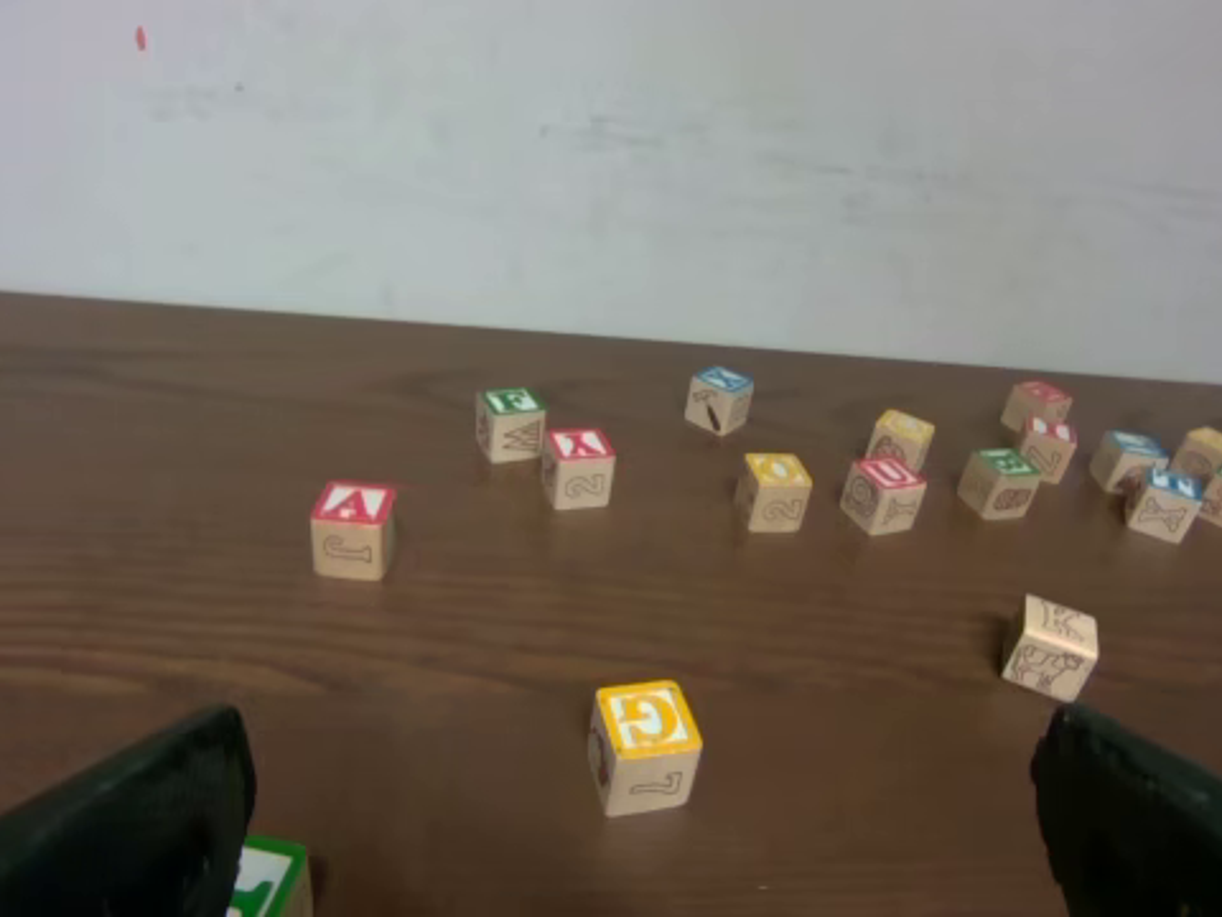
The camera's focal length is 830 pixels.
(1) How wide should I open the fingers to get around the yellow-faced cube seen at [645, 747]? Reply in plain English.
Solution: The yellow-faced cube seen at [645, 747] has a width of 38mm.
